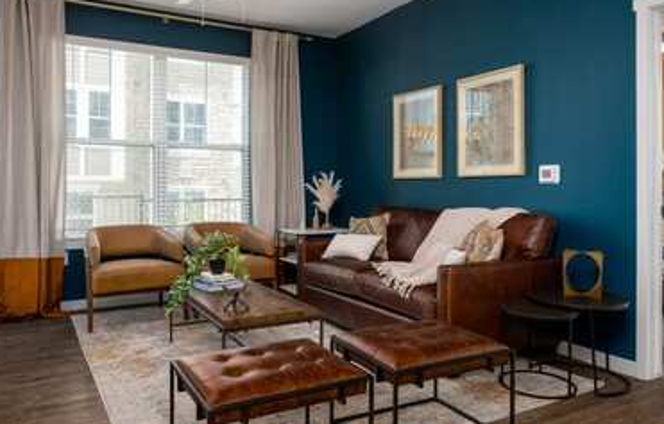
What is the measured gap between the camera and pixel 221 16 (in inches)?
215

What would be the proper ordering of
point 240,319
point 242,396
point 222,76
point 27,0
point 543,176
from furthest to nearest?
point 222,76 > point 27,0 > point 543,176 > point 240,319 > point 242,396

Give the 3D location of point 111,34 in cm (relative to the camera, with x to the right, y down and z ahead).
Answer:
(-213, -171, 506)

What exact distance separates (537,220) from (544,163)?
500 millimetres

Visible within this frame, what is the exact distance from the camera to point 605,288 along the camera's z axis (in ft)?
11.4

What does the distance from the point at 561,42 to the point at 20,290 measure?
4.71 metres

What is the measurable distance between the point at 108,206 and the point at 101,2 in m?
1.94

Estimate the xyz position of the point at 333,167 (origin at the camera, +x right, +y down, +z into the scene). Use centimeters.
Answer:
(1, -54, 642)

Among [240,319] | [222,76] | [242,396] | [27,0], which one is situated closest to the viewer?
[242,396]

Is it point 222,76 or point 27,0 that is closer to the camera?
point 27,0

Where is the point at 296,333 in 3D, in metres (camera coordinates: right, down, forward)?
(-0.28, 0.92, 4.13)

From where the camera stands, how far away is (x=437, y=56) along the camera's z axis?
485 cm

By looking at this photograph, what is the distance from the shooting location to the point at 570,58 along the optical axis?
3644 millimetres

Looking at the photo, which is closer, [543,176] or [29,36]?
[543,176]

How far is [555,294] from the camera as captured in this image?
130 inches

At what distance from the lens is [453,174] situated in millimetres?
4734

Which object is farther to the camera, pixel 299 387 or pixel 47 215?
pixel 47 215

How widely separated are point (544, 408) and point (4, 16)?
5.02m

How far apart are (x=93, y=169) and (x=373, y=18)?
3240 millimetres

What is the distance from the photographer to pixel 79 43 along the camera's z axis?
4.91 meters

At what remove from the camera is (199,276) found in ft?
11.8

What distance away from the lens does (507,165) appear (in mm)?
4161

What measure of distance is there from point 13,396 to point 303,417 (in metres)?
1.61
